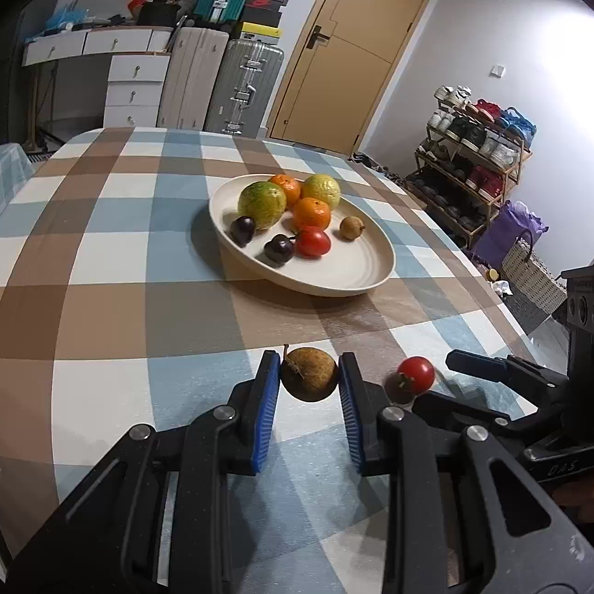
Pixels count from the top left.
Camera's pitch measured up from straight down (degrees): 48
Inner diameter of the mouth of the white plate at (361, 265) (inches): 7
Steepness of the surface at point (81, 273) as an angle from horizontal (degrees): 0
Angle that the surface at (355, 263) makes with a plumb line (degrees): 88
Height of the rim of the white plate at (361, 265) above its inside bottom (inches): 1
